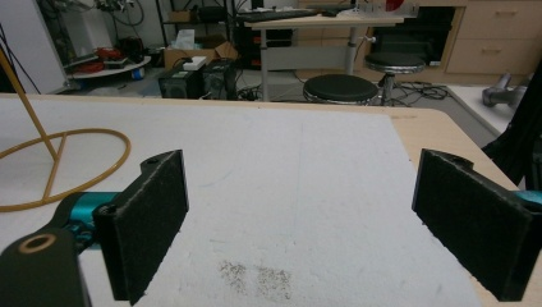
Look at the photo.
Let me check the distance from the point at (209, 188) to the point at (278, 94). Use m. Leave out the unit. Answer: 2.108
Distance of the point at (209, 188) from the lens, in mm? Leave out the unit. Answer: 277
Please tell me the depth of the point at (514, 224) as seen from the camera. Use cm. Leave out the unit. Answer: 6.3
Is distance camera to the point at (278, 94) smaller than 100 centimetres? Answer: No
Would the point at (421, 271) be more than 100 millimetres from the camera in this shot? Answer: Yes
